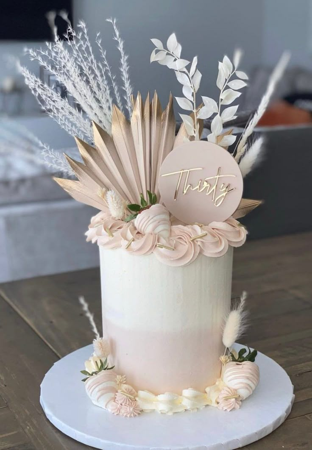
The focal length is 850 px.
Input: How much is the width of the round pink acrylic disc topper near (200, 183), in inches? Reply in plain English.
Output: In reality, the round pink acrylic disc topper near (200, 183) is 3.8 inches wide.
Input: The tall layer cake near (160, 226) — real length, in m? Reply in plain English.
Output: Tip to tip, the tall layer cake near (160, 226) measures about 0.452 meters.
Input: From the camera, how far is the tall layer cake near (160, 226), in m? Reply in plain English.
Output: The tall layer cake near (160, 226) has a depth from the camera of 0.938 meters.
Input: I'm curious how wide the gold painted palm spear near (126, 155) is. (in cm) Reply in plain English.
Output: The width of the gold painted palm spear near (126, 155) is 19.5 centimeters.
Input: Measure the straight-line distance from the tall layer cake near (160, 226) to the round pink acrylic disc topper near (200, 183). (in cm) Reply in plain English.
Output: The direct distance between the tall layer cake near (160, 226) and the round pink acrylic disc topper near (200, 183) works out to 7.0 centimeters.
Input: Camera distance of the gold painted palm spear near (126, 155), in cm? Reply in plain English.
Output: Relative to the camera, the gold painted palm spear near (126, 155) sits at a depth of 96.7 centimeters.
